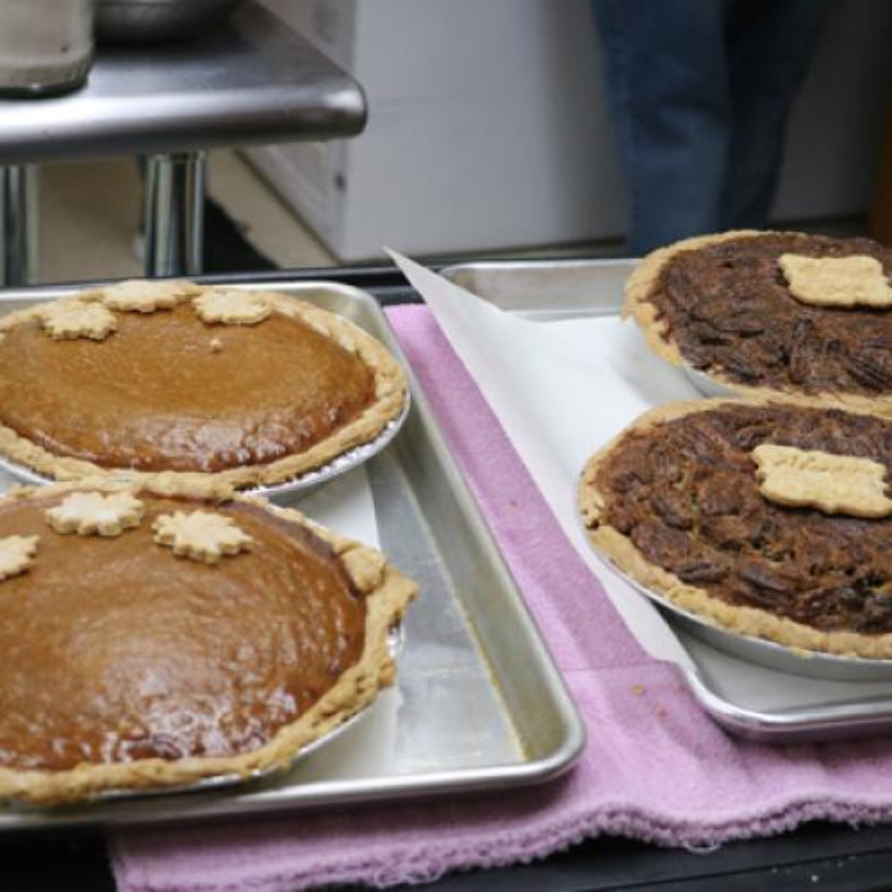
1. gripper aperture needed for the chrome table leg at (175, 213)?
0.05 m
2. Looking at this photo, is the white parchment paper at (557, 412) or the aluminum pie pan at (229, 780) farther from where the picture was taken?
The white parchment paper
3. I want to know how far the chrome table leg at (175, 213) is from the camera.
1.91 m
